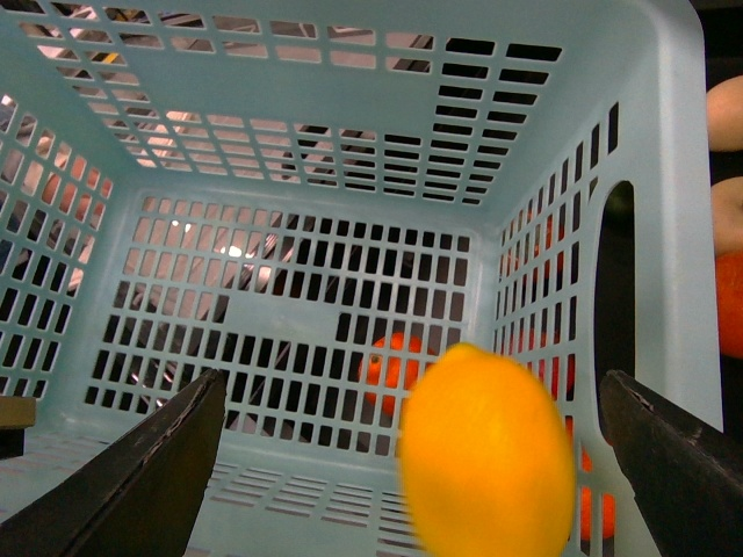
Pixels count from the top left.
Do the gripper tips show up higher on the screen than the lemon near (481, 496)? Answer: Yes.
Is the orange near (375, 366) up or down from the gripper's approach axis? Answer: Shift down.
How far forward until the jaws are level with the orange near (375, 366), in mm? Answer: Still 200 millimetres.
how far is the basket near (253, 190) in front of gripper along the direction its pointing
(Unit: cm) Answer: 29.8 centimetres forward.
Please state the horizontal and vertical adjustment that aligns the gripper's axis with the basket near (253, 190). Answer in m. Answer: You'd move 0.108 metres left and 0.056 metres down.
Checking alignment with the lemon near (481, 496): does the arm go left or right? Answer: My answer: right.
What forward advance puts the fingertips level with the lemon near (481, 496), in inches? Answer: Looks like 1.0 inches.
